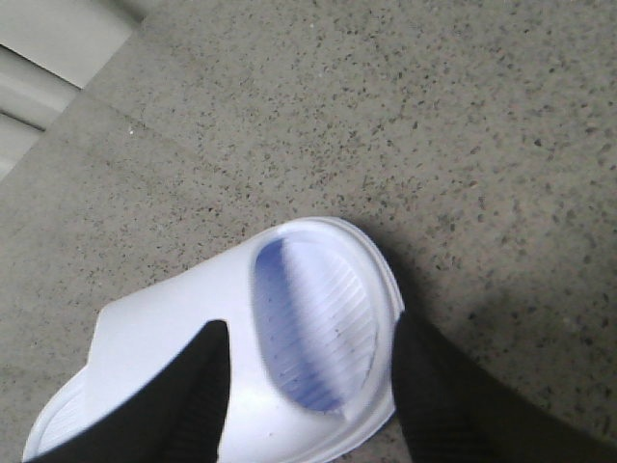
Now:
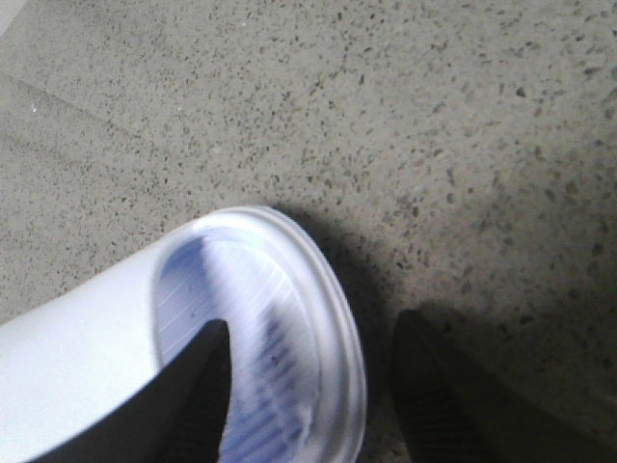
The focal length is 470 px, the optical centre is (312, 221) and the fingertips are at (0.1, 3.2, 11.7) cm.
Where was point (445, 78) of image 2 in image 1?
[481, 128]
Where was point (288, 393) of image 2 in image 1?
[348, 356]
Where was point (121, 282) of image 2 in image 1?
[227, 267]
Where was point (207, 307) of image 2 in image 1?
[283, 293]
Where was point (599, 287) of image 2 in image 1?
[587, 287]
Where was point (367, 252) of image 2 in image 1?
[413, 256]
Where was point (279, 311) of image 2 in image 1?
[343, 295]
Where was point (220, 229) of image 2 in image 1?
[299, 232]
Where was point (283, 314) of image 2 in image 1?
[347, 297]
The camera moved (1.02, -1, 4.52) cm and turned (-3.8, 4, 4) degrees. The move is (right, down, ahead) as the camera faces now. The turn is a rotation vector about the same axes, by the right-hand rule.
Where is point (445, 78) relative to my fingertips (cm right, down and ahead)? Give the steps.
Same point in image 1: (481, 128)
Lens distortion: small
With the camera's turn undone = (481, 128) rotated by (3.8, -4, -4) degrees = (439, 87)
Shift in y = 87 − 78 = 9 px, too small to triangulate
Depth ≈ 14.3 cm
Right of the camera = (x − centre x) × depth / focal length = (445 − 312) × 14.3 / 470 = 4.0 cm
Down from the camera = (y − centre y) × depth / focal length = (78 − 221) × 14.3 / 470 = -4.4 cm
Offset = (right, down, depth) − fingertips = (4.0, -4.4, 14.3) − (0.1, 3.2, 11.7) = (3.9, -7.6, 2.6) cm
Between the fingers? no
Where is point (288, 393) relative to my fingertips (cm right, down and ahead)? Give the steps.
Same point in image 1: (348, 356)
Lens distortion: small
With the camera's turn undone = (348, 356) rotated by (3.8, -4, -4) degrees = (323, 321)
Shift in y = 321 − 393 = -72 px
Pixels from centre = 321 − 221 = 100 px
Depth = (focal length × move down − pixels from centre × move ahead) / shift = (470 × (-1) − 100 × 4.52) / (-72) = (-470 − 452) / (-72) = -922 / (-72) = 12.8 cm
Right of the camera = (x − centre x) × depth / focal length = (288 − 312) × 12.8 / 470 = -0.7 cm
Down from the camera = (y − centre y) × depth / focal length = (393 − 221) × 12.8 / 470 = 4.7 cm
Offset = (right, down, depth) − fingertips = (-0.7, 4.7, 12.8) − (0.1, 3.2, 11.7) = (-0.8, 1.5, 1.1) cm
Between the fingers? maybe
